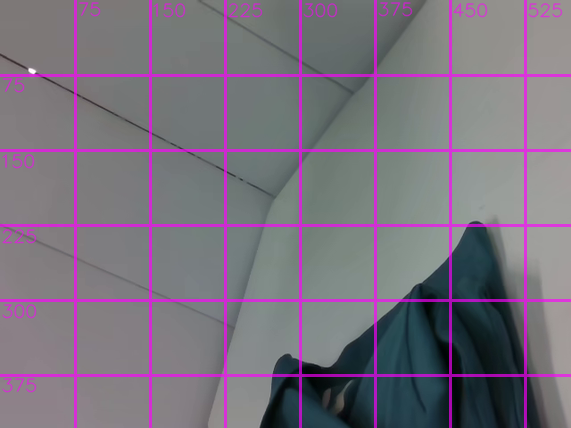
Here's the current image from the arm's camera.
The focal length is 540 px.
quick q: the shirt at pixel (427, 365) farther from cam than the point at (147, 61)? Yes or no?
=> No.
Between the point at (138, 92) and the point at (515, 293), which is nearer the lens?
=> point at (515, 293)
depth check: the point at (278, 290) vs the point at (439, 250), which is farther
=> point at (278, 290)
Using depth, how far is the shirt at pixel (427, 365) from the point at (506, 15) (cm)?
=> 43.8
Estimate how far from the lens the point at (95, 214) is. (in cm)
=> 111.1
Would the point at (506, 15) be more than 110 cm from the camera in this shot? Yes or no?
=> No.
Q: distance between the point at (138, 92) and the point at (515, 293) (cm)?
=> 98.8
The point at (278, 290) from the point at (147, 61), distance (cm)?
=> 55.4
